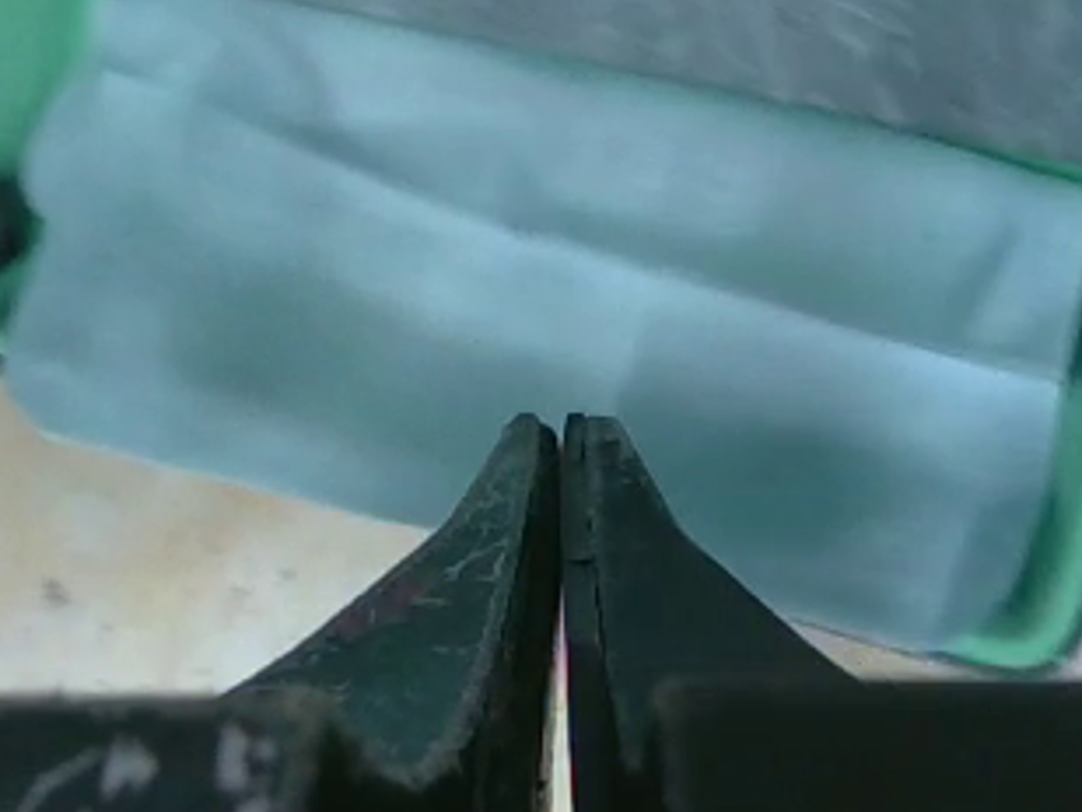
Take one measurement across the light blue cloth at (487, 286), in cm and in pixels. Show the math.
Actual size ≈ 14.1 cm
Edge pixels: (24, 171), (1050, 427)
Size in the image = √((1050 − 24)² + (427 − 171)²) = 1057 px
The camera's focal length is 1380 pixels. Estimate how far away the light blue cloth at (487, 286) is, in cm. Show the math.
Depth = focal length × actual size / size in the image = 1380 × 14.1 / 1057 = 18.4 cm
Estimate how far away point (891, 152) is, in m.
0.166
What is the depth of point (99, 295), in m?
0.187
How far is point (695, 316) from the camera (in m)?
0.173
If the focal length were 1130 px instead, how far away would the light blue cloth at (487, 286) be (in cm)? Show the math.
Depth = focal length × actual size / size in the image = 1130 × 14.1 / 1057 = 15.1 cm
